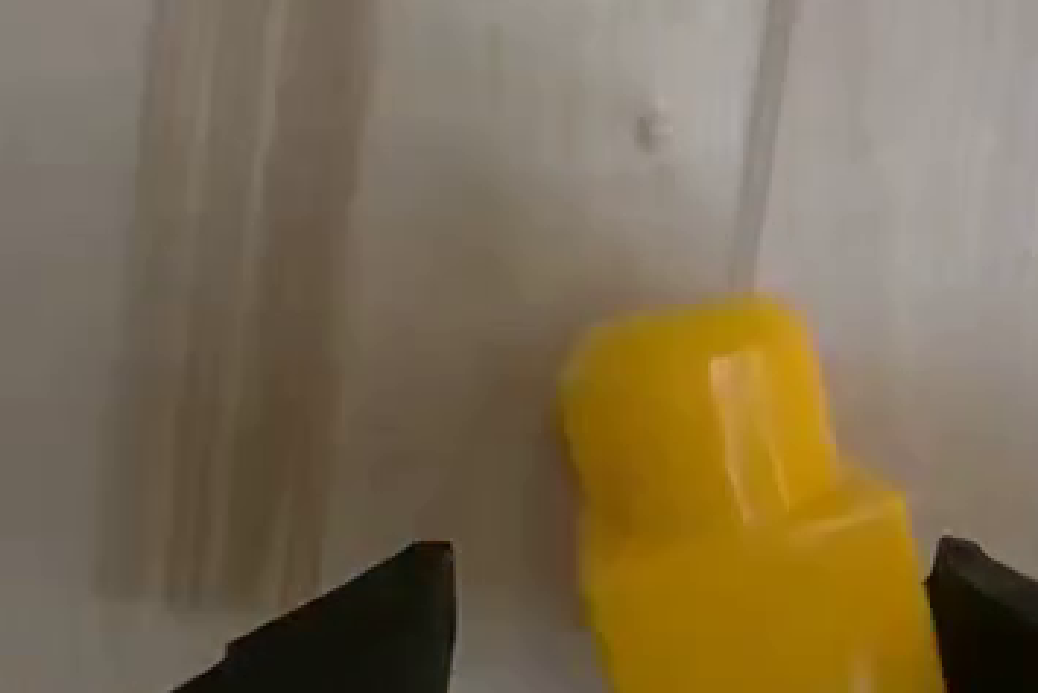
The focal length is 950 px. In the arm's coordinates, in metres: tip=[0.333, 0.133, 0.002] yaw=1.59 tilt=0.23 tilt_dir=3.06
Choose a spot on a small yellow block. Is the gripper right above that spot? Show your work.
Small yellow block: at (755, 600)
Where the gripper would land: (697, 574)
Error right in the image ~ 0.003 m
Error up in the image ~ 0.005 m, ignoring height (the point only appears below the landing spot because of the viewpoint)
Image right, in the arm's axes = (cos(yaw), sin(yaw)) = (cos(1.59), sin(1.59)) = (-0.019, 1.000)
Image up, in the arm's axes = (-sin(yaw), cos(yaw)) = (-1.000, -0.019)
Move = error right * image right + error up * image up = 0.003 * (-0.019, 1.000) + 0.005 * (-1.000, -0.019) = (-0.005, 0.003) m
New position = tip + move = (0.333, 0.133) + (-0.005, 0.003) = (0.328, 0.136) m
Length of the move = sqrt((-0.005)**2 + 0.003**2) = 0.006 m
Lined up (within 0.02 m)? 0.006 < 0.02, so yes
